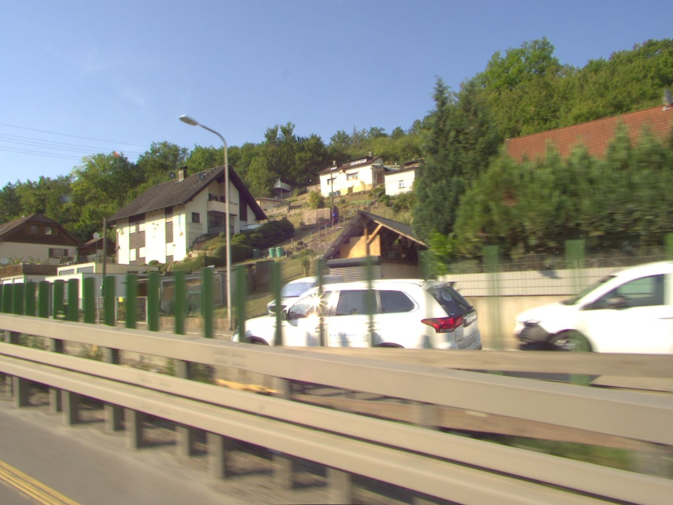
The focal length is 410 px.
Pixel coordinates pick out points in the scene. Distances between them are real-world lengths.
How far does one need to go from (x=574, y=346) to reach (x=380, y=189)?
5126 centimetres

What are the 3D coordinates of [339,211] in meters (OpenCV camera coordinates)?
(0.30, -4.89, 50.74)

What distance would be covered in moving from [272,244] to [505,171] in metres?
33.7

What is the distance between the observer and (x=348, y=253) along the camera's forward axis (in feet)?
68.7

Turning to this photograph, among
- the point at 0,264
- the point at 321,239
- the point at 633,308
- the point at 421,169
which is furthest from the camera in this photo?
the point at 0,264

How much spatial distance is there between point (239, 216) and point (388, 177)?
20.6 meters

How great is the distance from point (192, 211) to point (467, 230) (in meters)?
35.0

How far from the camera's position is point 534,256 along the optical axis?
11.1m

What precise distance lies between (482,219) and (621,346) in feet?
15.0

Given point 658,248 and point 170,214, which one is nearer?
point 658,248

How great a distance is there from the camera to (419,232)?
16916mm

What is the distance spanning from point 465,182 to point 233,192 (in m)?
34.7

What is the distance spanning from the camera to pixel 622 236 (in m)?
9.78

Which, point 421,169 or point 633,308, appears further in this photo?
point 421,169

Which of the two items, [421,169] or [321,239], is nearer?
[421,169]

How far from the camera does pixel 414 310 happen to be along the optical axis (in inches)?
247

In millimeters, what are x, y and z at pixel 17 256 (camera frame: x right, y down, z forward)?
(-39411, 483, 49783)

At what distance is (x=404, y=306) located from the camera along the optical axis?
20.3ft

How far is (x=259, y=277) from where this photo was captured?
25.6 m

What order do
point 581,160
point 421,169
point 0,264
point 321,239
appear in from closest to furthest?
point 581,160 < point 421,169 < point 321,239 < point 0,264

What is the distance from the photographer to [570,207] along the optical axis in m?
9.80

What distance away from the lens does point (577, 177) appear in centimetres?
1003

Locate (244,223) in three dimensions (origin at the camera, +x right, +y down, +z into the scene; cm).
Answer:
(-1063, -324, 4725)
